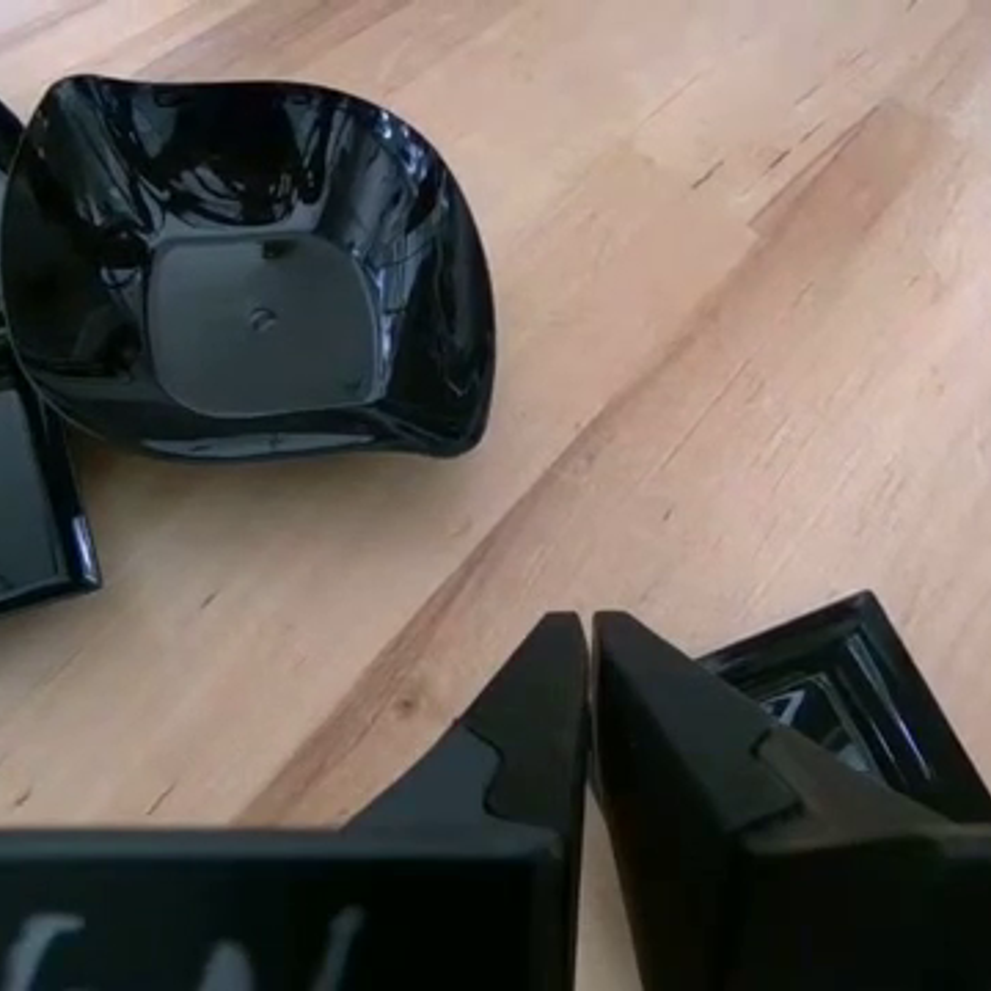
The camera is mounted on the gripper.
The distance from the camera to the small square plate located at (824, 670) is 0.160 m.
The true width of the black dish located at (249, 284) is 0.086 m.
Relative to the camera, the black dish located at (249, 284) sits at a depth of 0.185 m.
